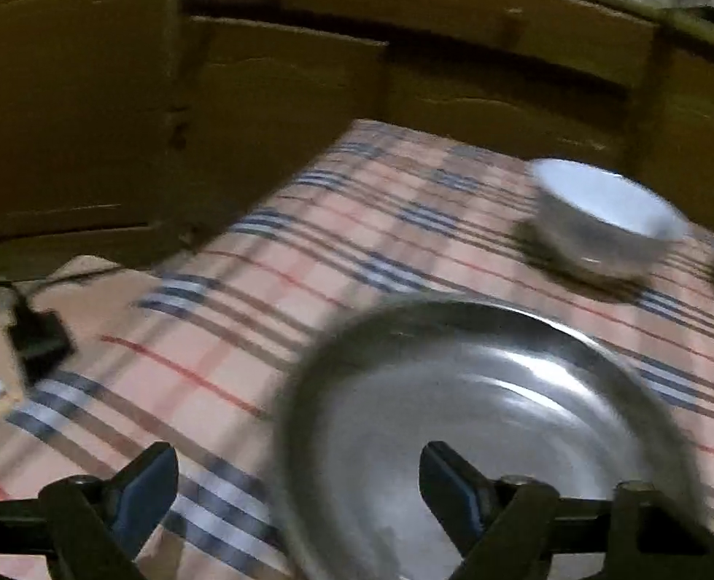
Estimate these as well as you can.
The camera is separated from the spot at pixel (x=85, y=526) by 7.4 cm.
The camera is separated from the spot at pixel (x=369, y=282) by 33.8 cm.
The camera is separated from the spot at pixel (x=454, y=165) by 54.7 cm.
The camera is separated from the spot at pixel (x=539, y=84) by 69.4 cm.
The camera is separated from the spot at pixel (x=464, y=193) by 48.5 cm.
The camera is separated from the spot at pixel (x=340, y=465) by 21.8 cm.
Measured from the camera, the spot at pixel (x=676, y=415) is 28.4 cm away.
